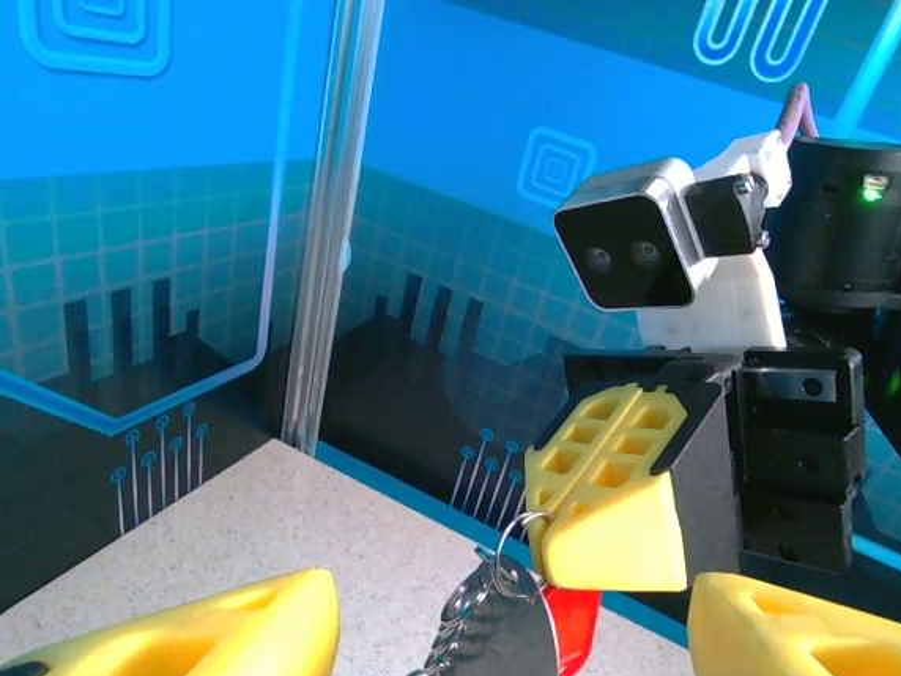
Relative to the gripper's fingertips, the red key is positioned 1.7cm right, 6.1cm down and 5.5cm forward.
